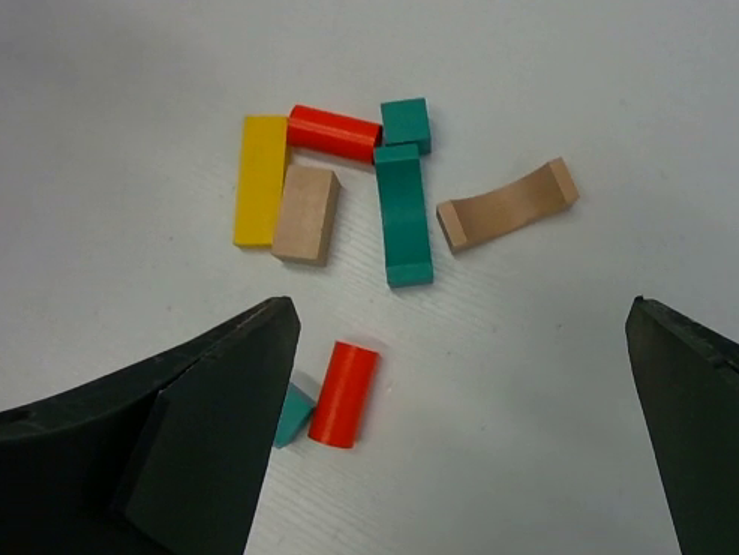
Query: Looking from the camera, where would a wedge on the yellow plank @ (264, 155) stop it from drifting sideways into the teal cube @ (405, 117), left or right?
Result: Right
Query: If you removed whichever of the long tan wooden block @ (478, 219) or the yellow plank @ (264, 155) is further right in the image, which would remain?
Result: The yellow plank
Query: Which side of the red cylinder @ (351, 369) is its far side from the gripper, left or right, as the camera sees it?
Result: Left
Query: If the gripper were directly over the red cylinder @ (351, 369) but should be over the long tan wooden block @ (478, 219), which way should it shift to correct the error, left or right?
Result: Right
